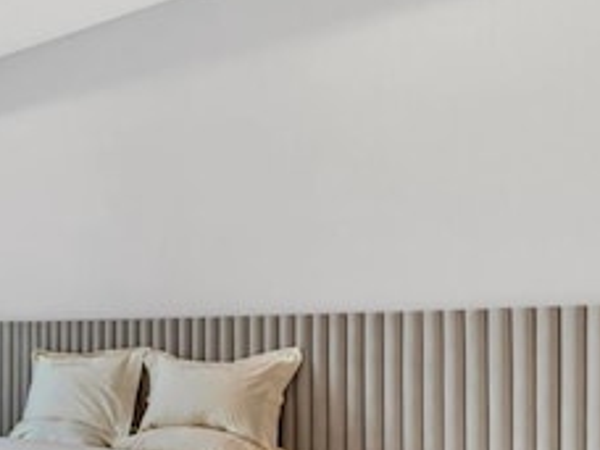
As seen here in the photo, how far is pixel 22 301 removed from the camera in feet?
12.6

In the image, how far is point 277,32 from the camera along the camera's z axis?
11.3 ft

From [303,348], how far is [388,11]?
1.38m

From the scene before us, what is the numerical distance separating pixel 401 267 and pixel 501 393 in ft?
2.05

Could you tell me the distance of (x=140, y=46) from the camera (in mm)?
3718

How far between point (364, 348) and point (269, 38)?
4.75 feet

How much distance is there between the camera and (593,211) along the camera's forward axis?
290cm

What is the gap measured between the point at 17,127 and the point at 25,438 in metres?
1.89

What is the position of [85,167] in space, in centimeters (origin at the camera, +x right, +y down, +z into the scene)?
(-114, -31, 377)

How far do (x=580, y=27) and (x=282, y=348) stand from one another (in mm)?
1521

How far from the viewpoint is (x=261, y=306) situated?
10.8 feet

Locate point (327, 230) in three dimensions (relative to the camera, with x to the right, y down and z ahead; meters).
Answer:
(0.08, 0.04, 3.23)

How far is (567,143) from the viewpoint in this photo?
2970mm

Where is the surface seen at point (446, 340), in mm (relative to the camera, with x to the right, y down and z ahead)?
(500, 442, 2848)

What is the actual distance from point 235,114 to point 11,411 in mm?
1914

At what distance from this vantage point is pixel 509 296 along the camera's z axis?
294 cm

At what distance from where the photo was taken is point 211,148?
11.5 feet

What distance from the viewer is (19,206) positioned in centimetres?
393
